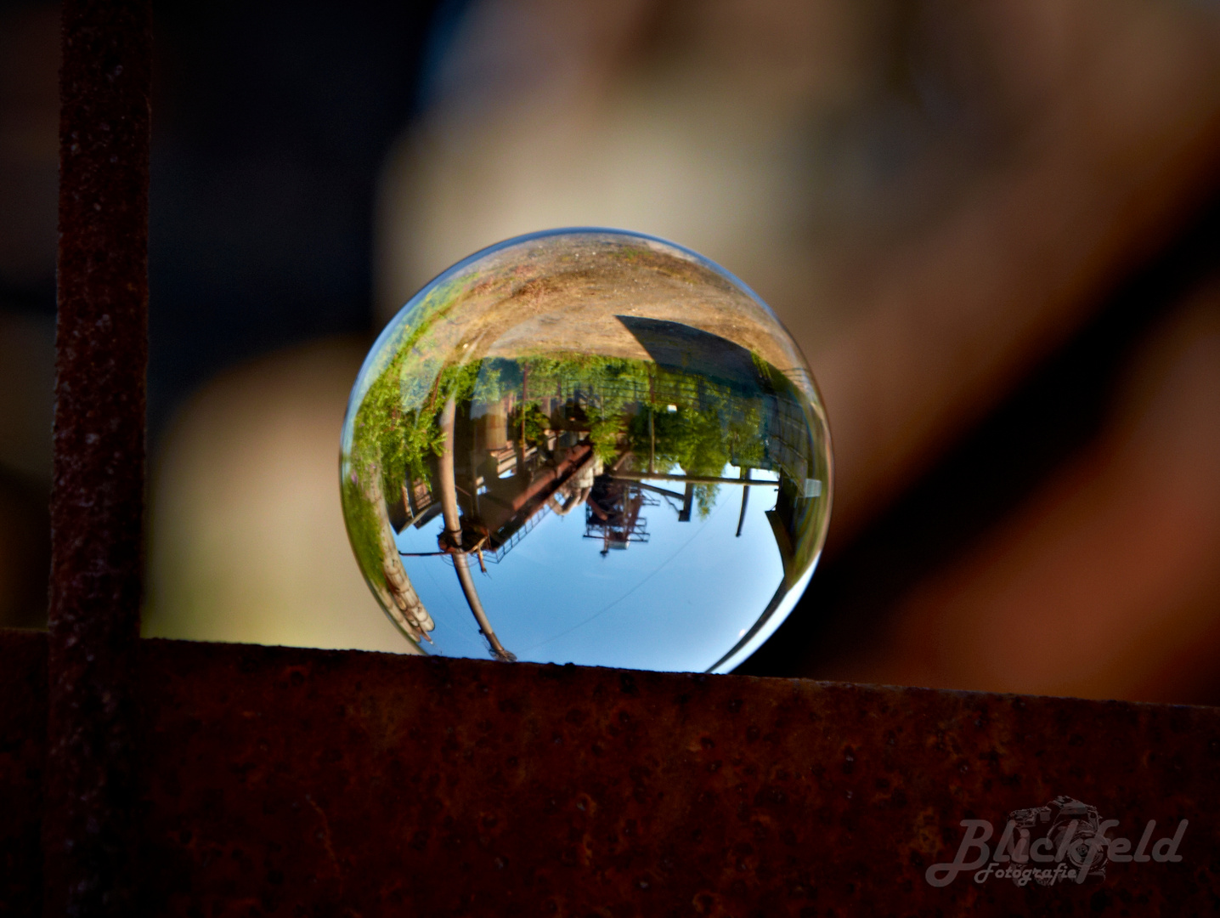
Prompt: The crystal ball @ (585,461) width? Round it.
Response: 0.08 meters.

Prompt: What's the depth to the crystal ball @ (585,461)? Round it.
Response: 0.17 meters.

